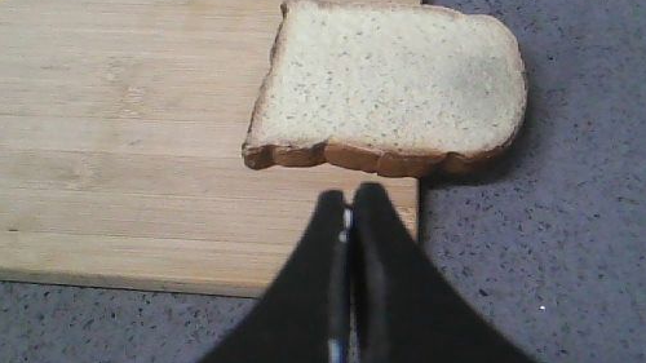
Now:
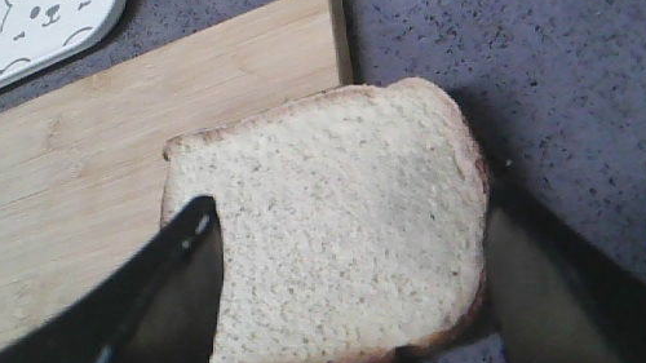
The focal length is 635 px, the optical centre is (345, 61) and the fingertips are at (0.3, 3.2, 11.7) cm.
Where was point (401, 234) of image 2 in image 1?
[463, 96]
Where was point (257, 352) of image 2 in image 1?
[345, 133]
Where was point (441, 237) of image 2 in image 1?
[490, 104]
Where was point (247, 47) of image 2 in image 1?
out of view
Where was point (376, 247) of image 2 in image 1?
[444, 98]
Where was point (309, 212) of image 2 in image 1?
[397, 67]
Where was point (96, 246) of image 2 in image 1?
[194, 52]
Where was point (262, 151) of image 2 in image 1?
[366, 25]
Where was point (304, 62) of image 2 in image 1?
out of view
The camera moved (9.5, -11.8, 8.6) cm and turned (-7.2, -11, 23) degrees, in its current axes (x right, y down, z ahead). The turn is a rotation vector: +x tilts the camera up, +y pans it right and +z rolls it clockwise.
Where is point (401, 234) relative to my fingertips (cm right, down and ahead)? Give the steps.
In image 1: (463, 96)
Lens distortion: small
Corrected for the turn = (463, 96) rotated by (7.2, 11, -23) degrees = (582, -60)
Shift in y = -60 − 234 = -294 px
Pixels from centre = -60 − 61 = -121 px
Depth = (focal length × move down − pixels from centre × move ahead) ÷ shift = (635 × (-11.8) − (-121) × 8.6) ÷ (-294) = (-7493 − (-1040.6)) ÷ (-294) = -6452.4 ÷ (-294) = 21.9 cm
Right of the camera = (x − centre x) × depth ÷ focal length = (401 − 345) × 21.9 ÷ 635 = 1.9 cm
Down from the camera = (y − centre y) × depth ÷ focal length = (234 − 61) × 21.9 ÷ 635 = 6.0 cm
From the fingertips = (right, down, depth) − fingertips = (1.9, 6.0, 21.9) − (0.3, 3.2, 11.7) = (1.6, 2.8, 10.2) cm
Would closing now pinch that exact spot? no
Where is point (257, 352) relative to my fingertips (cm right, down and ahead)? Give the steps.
In image 1: (345, 133)
Lens distortion: small
Corrected for the turn = (345, 133) rotated by (7.2, 11, -23) degrees = (478, 25)
Shift in y = 25 − 352 = -327 px
Pixels from centre = 25 − 61 = -36 px
Depth = (focal length × move down − pixels from centre × move ahead) ÷ shift = (635 × (-11.8) − (-36) × 8.6) ÷ (-327) = (-7493 − (-309.6)) ÷ (-327) = -7183.4 ÷ (-327) = 22.0 cm
Right of the camera = (x − centre x) × depth ÷ focal length = (257 − 345) × 22.0 ÷ 635 = -3.0 cm
Down from the camera = (y − centre y) × depth ÷ focal length = (352 − 61) × 22.0 ÷ 635 = 10.1 cm
From the fingertips = (right, down, depth) − fingertips = (-3.0, 10.1, 22.0) − (0.3, 3.2, 11.7) = (-3.3, 6.9, 10.3) cm
Would closing now pinch that exact spot? no
